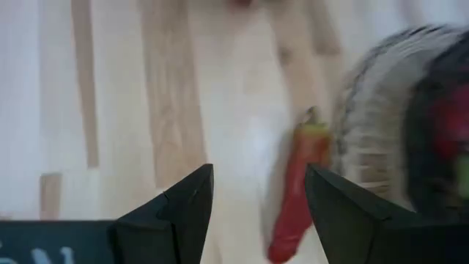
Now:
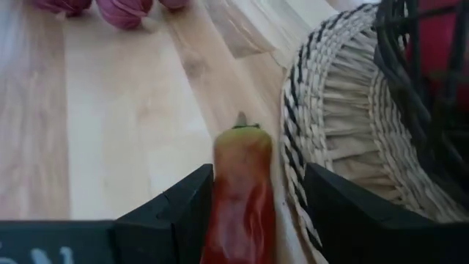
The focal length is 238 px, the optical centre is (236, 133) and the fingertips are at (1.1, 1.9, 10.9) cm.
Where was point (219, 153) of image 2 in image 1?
[299, 141]
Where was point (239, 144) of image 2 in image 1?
[312, 138]
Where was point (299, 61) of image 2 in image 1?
[359, 74]
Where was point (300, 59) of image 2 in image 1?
[360, 73]
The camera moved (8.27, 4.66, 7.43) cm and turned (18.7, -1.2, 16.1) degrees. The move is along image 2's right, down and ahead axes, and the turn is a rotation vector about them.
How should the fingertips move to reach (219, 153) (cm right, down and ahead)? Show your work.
Match in image 1: (299, 141)
Lens distortion: small
Corrected for the turn = (299, 141) rotated by (-18.7, 1.2, -16.1) degrees = (319, 201)
Parallax in x = 319 - 219 = 100 px
Pixels from centre = 319 - 236 = 83 px
Depth = (focal length * move right - pixels from centre * move ahead) / parallax = (238 * 8.27 - 83 * 7.43) / 100 = (1968.26 - 616.69) / 100 = 1351.57 / 100 = 13.5 cm
Right of the camera = (x - centre x) * depth / focal length = (219 - 236) * 13.5 / 238 = -1.0 cm
Down from the camera = (y - centre y) * depth / focal length = (153 - 133) * 13.5 / 238 = 1.1 cm
From the fingertips = (right, down, depth) - fingertips = (-1.0, 1.1, 13.5) - (1.1, 1.9, 10.9) = (-2.1, -0.8, 2.6) cm
Would the fingertips close on that exact spot? no
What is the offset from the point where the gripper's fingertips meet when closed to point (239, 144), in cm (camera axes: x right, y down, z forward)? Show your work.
Match in image 1: (312, 138)
Lens distortion: small
Corrected for the turn = (312, 138) rotated by (-18.7, 1.2, -16.1) degrees = (331, 194)
Parallax in x = 331 - 239 = 92 px
Pixels from centre = 331 - 236 = 95 px
Depth = (focal length * move right - pixels from centre * move ahead) / parallax = (238 * 8.27 - 95 * 7.43) / 92 = (1968.26 - 705.85) / 92 = 1262.41 / 92 = 13.7 cm
Right of the camera = (x - centre x) * depth / focal length = (239 - 236) * 13.7 / 238 = 0.2 cm
Down from the camera = (y - centre y) * depth / focal length = (144 - 133) * 13.7 / 238 = 0.6 cm
From the fingertips = (right, down, depth) - fingertips = (0.2, 0.6, 13.7) - (1.1, 1.9, 10.9) = (-0.9, -1.3, 2.8) cm
Would the fingertips close on that exact spot? no
